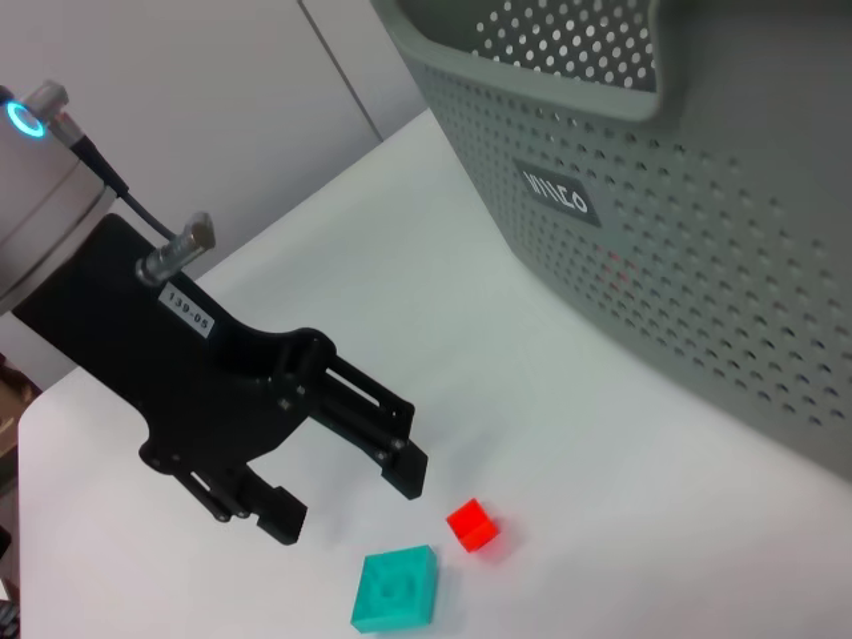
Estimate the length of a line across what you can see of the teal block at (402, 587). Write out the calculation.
Physical size ~ 3.3 cm
Endpoints: (357, 592), (435, 585)
Size in pixels = sqrt((435 - 357)**2 + (592 - 585)**2) = 78 px
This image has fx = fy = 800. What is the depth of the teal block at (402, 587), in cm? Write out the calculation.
Depth = focal length * physical size / size in pixels = 800 * 3.3 / 78 = 33.8 cm
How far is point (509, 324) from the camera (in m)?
0.435
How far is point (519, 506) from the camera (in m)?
0.340
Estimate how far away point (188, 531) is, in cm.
44.2
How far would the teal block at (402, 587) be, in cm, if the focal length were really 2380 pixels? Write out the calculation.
Depth = focal length * physical size / size in pixels = 2380 * 3.3 / 78 = 100.7 cm
